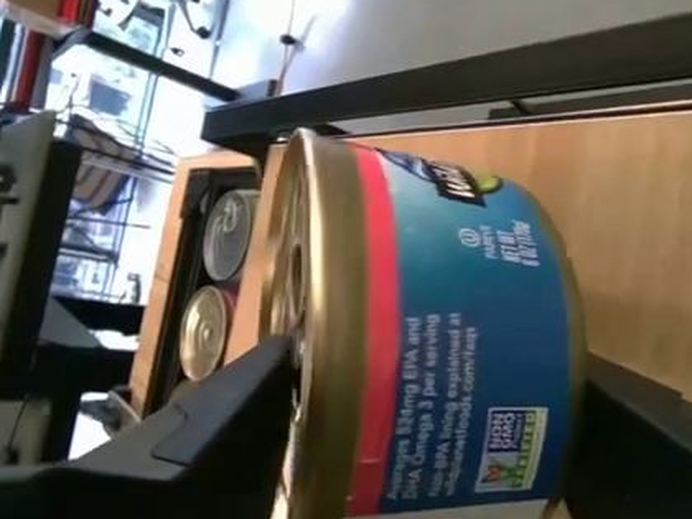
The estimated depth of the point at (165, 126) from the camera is 117 inches.
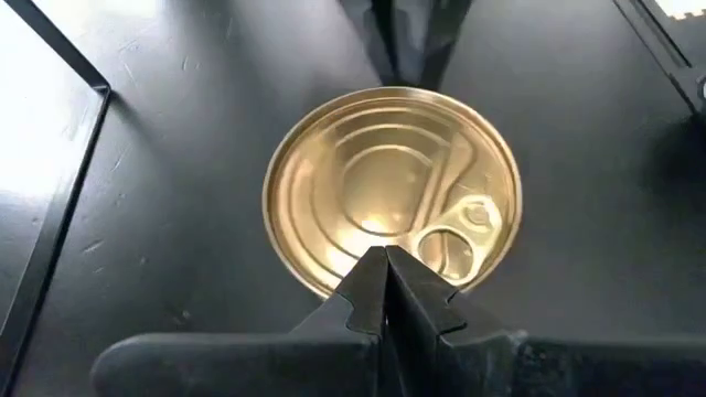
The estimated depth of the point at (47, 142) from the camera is 8 inches.
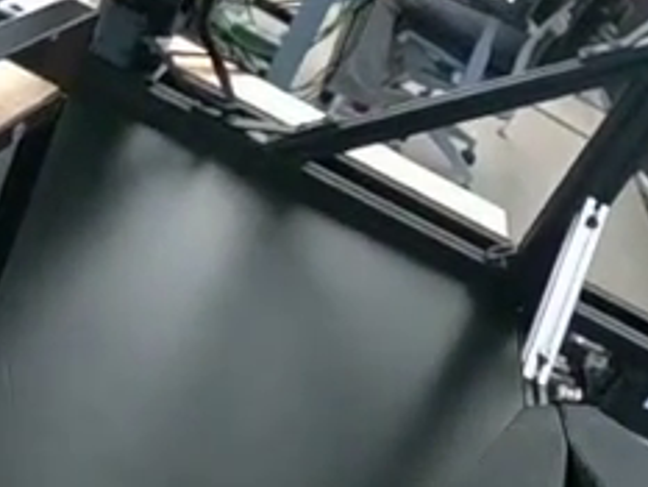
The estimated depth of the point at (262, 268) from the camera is 24 inches.
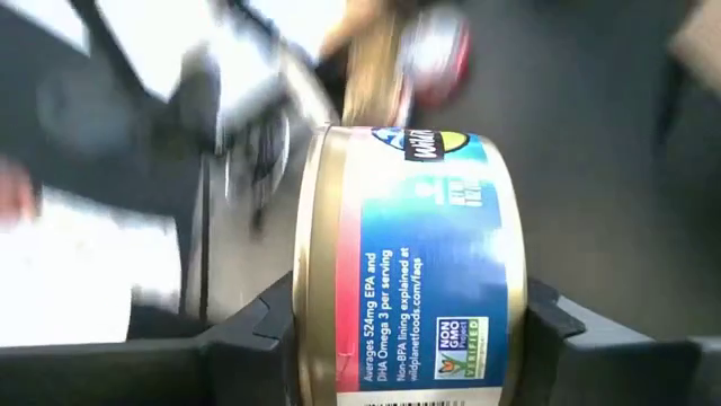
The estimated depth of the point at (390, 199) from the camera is 3 inches.
